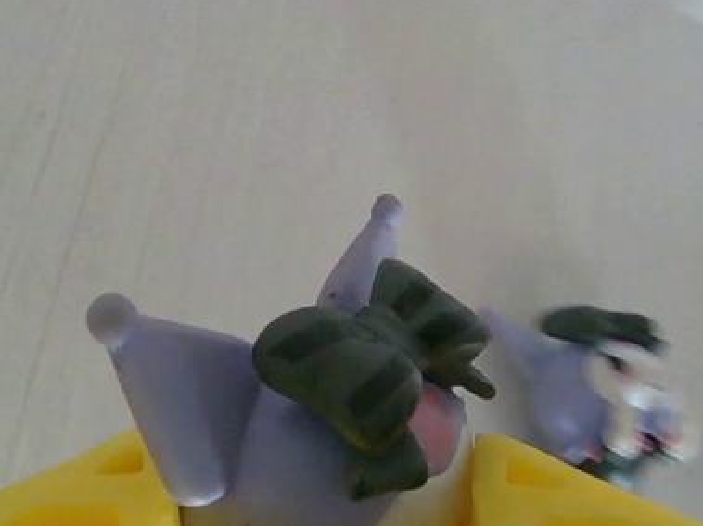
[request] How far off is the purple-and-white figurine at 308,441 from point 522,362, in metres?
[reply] 0.133
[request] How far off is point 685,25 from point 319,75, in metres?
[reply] 0.163
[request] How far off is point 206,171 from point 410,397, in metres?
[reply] 0.114
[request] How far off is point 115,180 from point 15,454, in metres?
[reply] 0.061
